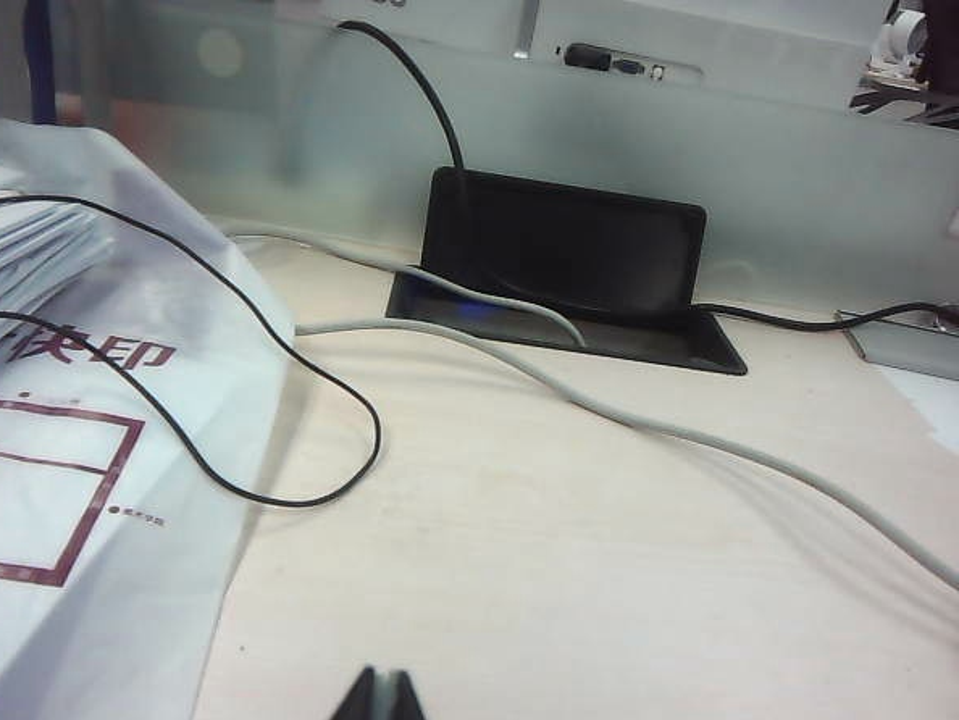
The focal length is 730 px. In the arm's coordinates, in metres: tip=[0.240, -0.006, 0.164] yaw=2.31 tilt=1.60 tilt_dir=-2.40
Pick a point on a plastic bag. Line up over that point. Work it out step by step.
Plastic bag: at (71, 483)
Going straight down, the gripper lands: below the picture
Error right in the picture ≈ -0.133 m
Error up in the picture ≈ 0.174 m
Picture right, in the arm's axes = (cos(yaw), sin(yaw)) = (cos(2.31), sin(2.31)) = (-0.674, 0.739)
Picture up, in the arm's axes = (-sin(yaw), cos(yaw)) = (-0.739, -0.674)
Move = error right × picture right + error up × picture up = -0.133 × (-0.674, 0.739) + 0.174 × (-0.739, -0.674) = (-0.039, -0.216) m
Goal = tip + move = (0.240, -0.006) + (-0.039, -0.216) = (0.201, -0.222) m
Length of the move = √((-0.039)² + (-0.216)²) = 0.219 m
Lined up before moving (within 0.02 m)? 0.219 ≥ 0.02, so no
